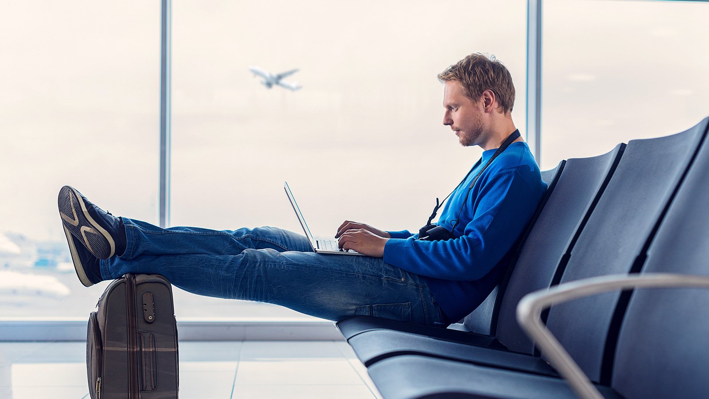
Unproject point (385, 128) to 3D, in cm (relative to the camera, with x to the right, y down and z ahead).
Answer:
(18, -41, 329)

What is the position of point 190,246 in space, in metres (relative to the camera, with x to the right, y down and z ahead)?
(-0.47, 0.13, 1.63)

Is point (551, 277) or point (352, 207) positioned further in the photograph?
point (352, 207)

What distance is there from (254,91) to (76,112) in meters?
0.97

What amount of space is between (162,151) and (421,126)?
4.76 feet

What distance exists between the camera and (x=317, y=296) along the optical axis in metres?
1.59

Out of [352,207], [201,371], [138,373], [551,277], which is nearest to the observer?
[551,277]

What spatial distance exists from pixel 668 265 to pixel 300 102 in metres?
2.47

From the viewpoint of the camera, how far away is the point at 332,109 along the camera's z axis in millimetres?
3262

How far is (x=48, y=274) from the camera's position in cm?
314

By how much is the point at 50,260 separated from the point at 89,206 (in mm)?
1849

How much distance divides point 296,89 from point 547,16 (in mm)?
1477

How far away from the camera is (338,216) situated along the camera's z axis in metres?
3.26

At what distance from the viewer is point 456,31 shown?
3305 millimetres

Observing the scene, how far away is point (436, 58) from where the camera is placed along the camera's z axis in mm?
3301

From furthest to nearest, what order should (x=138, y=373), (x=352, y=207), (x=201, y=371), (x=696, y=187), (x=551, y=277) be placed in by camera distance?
(x=352, y=207)
(x=201, y=371)
(x=138, y=373)
(x=551, y=277)
(x=696, y=187)

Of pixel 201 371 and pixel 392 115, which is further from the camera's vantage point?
pixel 392 115

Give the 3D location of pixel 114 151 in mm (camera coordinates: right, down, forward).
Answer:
(-1310, -262, 3127)

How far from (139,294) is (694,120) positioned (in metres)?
3.12

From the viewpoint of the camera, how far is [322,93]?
3.25m

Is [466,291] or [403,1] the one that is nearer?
[466,291]

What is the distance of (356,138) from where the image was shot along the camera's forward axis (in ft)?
10.8

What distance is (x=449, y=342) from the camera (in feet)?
4.24
